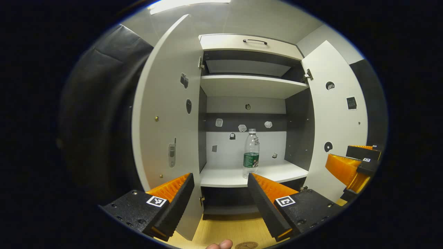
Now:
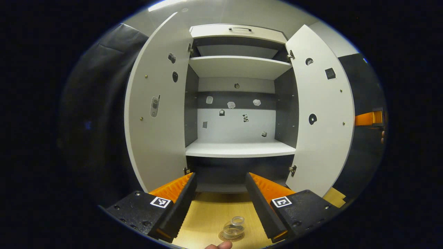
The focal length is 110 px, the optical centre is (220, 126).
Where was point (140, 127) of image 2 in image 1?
hidden
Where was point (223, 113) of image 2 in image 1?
[233, 137]
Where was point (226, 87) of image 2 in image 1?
[237, 108]
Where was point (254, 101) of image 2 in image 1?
[266, 123]
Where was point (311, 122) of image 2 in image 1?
[326, 150]
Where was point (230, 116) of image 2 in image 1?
[241, 139]
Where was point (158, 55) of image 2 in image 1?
[168, 80]
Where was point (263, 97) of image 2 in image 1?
[274, 118]
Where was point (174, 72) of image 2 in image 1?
[188, 100]
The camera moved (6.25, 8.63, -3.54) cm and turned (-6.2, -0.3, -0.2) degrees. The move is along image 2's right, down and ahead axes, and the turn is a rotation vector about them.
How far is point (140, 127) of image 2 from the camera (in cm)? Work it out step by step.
Same point in image 1: hidden, so can't triangulate
Depth by eye ≈ 16.8 cm
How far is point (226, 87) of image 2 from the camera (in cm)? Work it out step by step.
Same point in image 1: (237, 108)
Lens distortion: too large to triangulate
Depth by eye ≈ 63.8 cm
